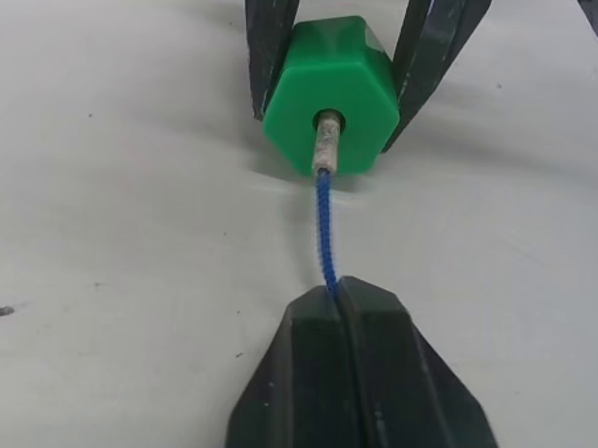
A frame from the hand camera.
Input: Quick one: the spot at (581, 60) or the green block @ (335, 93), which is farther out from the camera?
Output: The spot at (581, 60)
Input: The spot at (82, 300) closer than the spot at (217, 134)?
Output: Yep
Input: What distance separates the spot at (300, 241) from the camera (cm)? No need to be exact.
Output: 11 cm
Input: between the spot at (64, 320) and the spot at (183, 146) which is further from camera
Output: The spot at (183, 146)
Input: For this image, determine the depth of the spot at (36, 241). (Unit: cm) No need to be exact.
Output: 10 cm
